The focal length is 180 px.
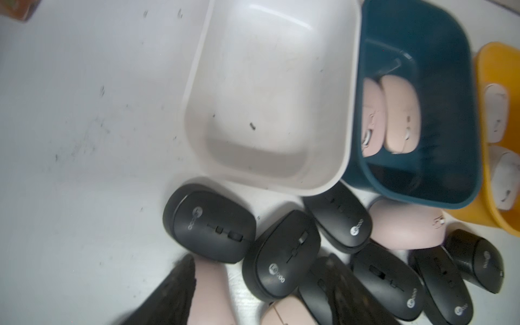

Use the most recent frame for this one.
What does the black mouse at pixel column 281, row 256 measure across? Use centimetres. 6.1 cm
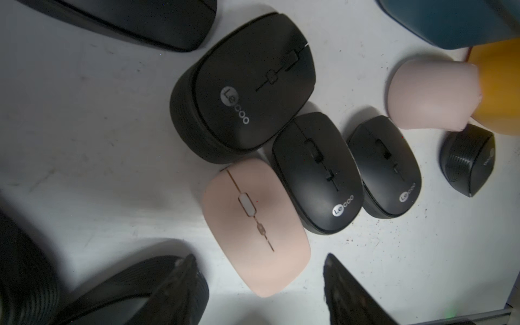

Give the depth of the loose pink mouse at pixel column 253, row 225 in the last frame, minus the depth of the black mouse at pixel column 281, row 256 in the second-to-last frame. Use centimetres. -6.8 cm
